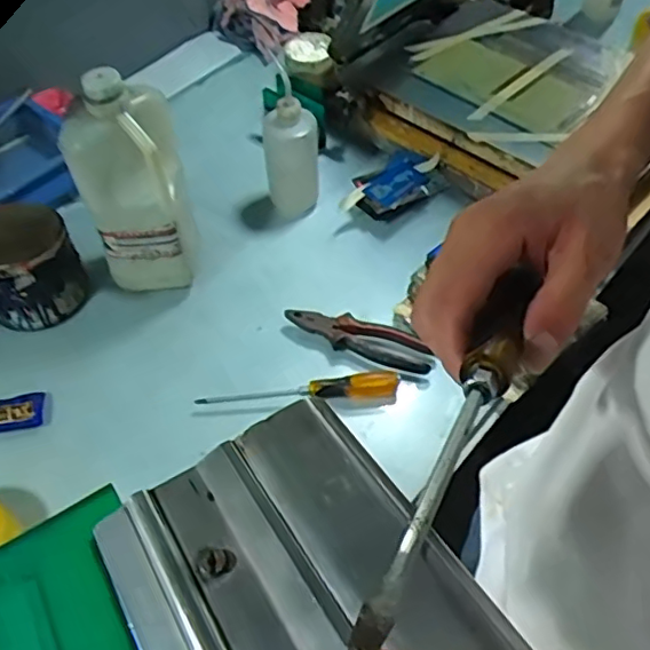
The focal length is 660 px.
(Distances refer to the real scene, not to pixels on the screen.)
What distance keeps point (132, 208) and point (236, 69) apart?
624mm

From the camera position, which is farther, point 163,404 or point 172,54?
point 172,54

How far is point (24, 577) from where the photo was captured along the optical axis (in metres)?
0.21

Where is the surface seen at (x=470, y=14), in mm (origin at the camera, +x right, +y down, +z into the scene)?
(252, -538, 1154)

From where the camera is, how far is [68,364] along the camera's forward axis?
2.733 ft

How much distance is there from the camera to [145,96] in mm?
756

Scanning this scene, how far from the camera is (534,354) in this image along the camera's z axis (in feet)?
0.94

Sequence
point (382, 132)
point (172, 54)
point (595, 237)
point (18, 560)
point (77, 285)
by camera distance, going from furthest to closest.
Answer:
point (172, 54) > point (382, 132) > point (77, 285) > point (595, 237) > point (18, 560)

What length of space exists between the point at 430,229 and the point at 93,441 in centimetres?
55.0

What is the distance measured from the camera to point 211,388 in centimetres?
80.2

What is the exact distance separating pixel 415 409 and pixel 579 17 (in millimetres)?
923

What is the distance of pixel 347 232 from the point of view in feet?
3.21

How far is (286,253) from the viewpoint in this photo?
949mm

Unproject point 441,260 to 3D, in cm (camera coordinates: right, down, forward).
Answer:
(5.6, -3.1, 31.8)

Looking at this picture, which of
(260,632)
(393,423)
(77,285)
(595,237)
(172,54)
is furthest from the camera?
(172,54)

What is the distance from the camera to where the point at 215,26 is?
1302 mm

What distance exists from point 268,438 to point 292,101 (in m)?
0.74

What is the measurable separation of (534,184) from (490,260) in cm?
5.2

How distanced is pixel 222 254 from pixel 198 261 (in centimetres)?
4.1

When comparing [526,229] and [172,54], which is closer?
[526,229]

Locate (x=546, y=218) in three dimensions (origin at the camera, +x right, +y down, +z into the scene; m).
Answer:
(0.102, -0.049, 0.307)

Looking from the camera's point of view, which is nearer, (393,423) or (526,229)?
(526,229)

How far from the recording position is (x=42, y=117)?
1.10 m
